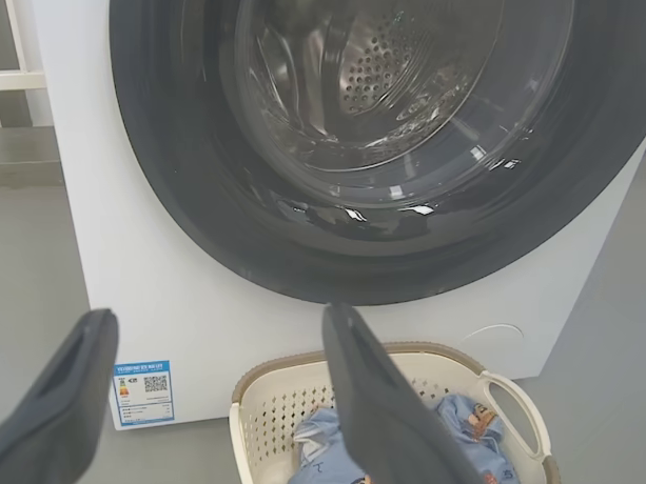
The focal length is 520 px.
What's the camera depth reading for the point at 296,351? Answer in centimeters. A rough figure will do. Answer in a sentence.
The distance from the camera to the point at 296,351 is 59 cm.
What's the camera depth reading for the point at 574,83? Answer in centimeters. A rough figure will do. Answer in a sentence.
The distance from the camera to the point at 574,83 is 49 cm.
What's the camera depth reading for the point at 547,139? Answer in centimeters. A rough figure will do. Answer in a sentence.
The distance from the camera to the point at 547,139 is 51 cm.
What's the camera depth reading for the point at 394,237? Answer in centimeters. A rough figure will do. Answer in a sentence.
The distance from the camera to the point at 394,237 is 51 cm.
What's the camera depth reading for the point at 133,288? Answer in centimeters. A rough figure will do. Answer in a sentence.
The distance from the camera to the point at 133,288 is 48 cm.
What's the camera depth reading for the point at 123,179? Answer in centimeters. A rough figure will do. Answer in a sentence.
The distance from the camera to the point at 123,179 is 42 cm.
